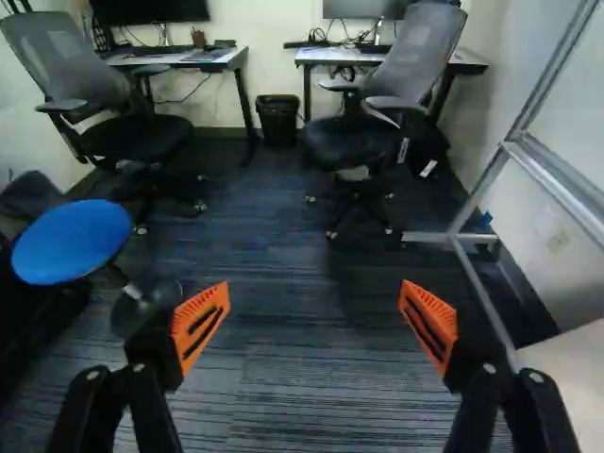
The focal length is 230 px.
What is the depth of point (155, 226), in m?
1.454
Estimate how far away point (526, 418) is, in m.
0.090
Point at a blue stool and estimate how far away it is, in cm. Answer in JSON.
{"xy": [72, 242], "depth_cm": 65.8}
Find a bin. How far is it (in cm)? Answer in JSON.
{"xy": [278, 120], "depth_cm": 195.7}
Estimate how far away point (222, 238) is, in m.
1.398
